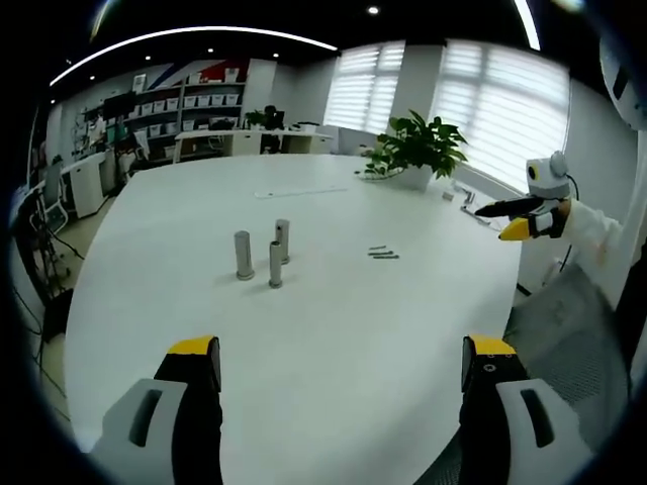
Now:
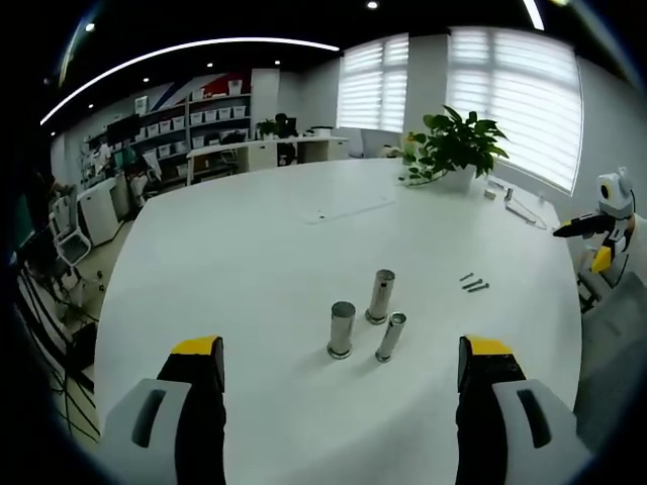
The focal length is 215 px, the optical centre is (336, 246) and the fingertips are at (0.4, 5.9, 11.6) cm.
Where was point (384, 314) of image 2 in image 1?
[286, 256]
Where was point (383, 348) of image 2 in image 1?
[272, 274]
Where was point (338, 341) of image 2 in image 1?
[244, 268]
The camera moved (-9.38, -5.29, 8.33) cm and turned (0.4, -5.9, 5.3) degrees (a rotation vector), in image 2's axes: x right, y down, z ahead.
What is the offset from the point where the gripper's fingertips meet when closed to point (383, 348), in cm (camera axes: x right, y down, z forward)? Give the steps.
Same point in image 1: (272, 274)
Lens distortion: too large to triangulate
Depth ≈ 18.3 cm
Right of the camera ≈ 4.4 cm
Down from the camera ≈ 9.5 cm
From the fingertips = (right, down, depth) − fingertips = (4.4, 9.5, 18.3) − (0.4, 5.9, 11.6) = (4.0, 3.6, 6.7) cm
Would the fingertips close on that exact spot? no
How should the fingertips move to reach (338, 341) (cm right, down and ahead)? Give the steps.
Same point in image 1: (244, 268)
Lens distortion: too large to triangulate
Depth ≈ 18.2 cm
Right of the camera ≈ 0.1 cm
Down from the camera ≈ 8.6 cm
From the fingertips = (right, down, depth) − fingertips = (0.1, 8.6, 18.2) − (0.4, 5.9, 11.6) = (-0.3, 2.7, 6.6) cm
Would the fingertips close on that exact spot? no
